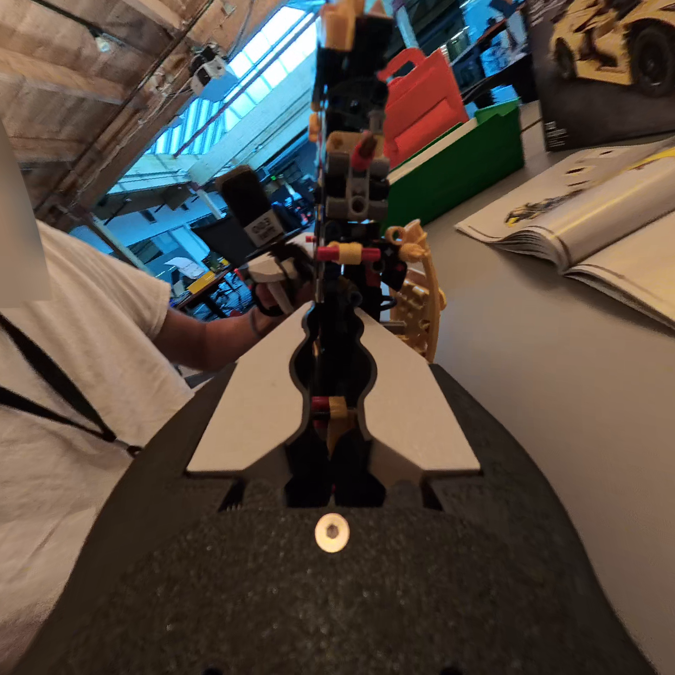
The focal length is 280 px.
Looking through the camera, pixel (122, 61) is about 374.1 cm away.
Out of pixel (475, 105) and pixel (282, 32), the one further from the camera is pixel (282, 32).
Of the two, pixel (403, 402) and pixel (618, 92), the farther is pixel (618, 92).
In terms of distance to the camera, between pixel (638, 424) and pixel (299, 431) the larger belongs to pixel (638, 424).
